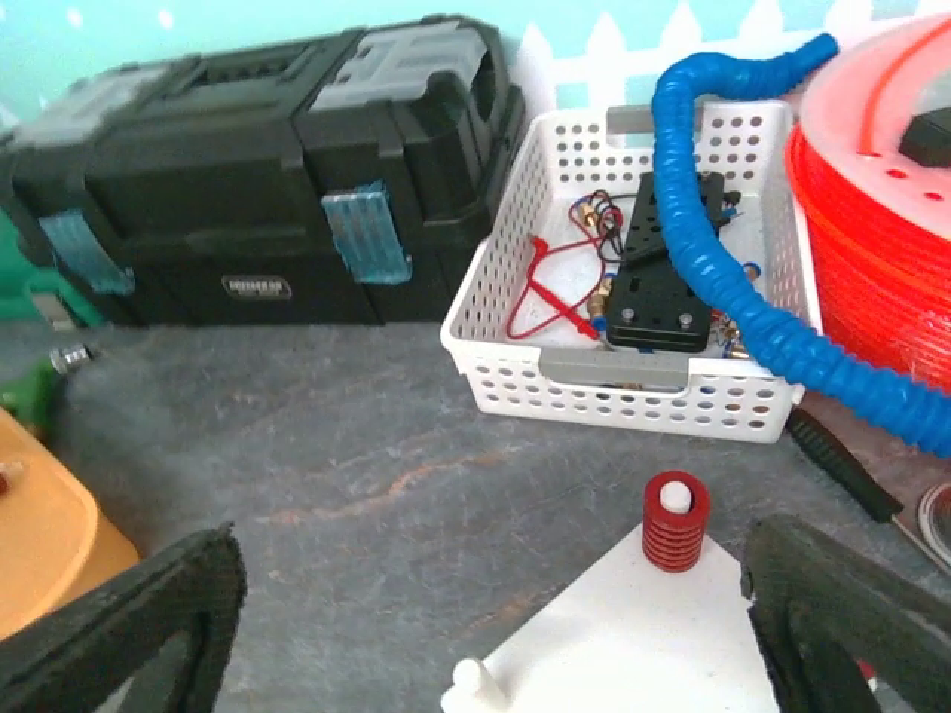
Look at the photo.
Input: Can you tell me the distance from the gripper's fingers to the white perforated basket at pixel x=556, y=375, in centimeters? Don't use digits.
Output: twenty-three centimetres
